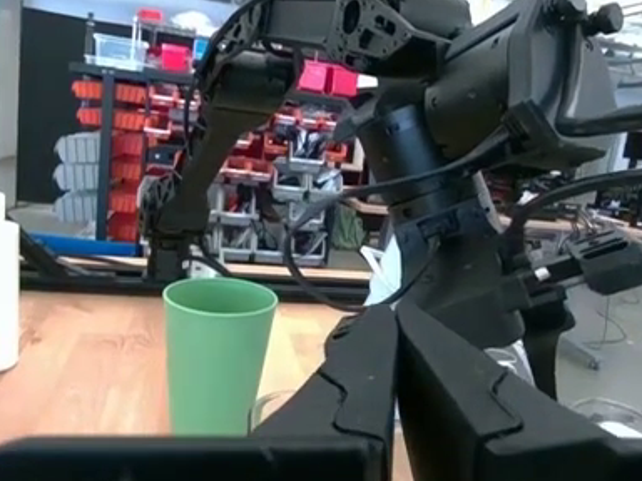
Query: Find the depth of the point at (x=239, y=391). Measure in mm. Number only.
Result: 410
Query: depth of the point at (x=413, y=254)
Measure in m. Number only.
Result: 0.296
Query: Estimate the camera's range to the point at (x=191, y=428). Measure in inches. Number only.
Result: 16.3
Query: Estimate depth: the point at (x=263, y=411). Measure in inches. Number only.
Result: 19.3
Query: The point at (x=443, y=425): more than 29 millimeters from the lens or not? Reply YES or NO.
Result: YES
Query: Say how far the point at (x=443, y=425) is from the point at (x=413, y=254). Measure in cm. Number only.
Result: 22.8
